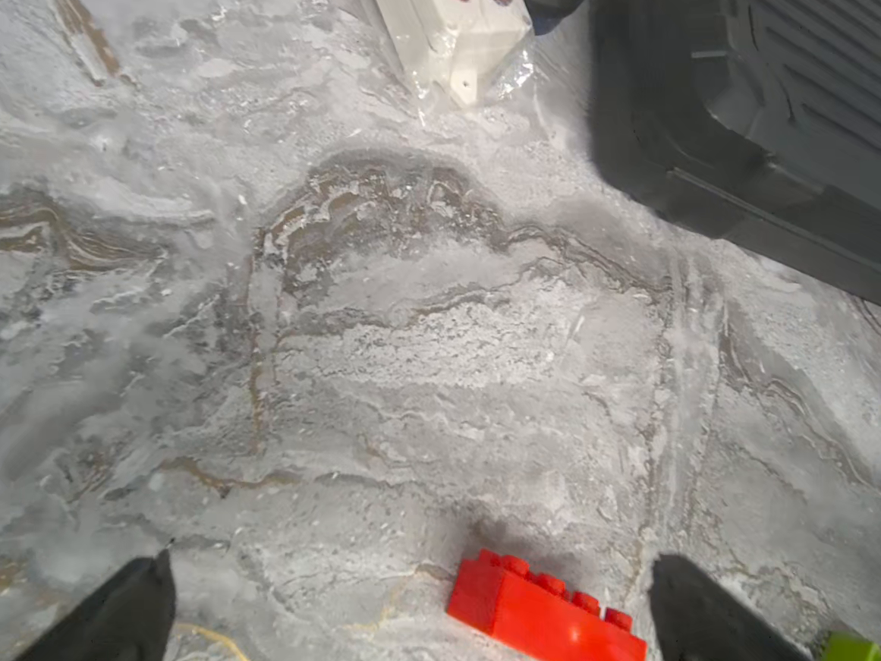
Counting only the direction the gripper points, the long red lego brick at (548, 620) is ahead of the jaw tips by 4.5 centimetres.
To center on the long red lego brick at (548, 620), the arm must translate right.
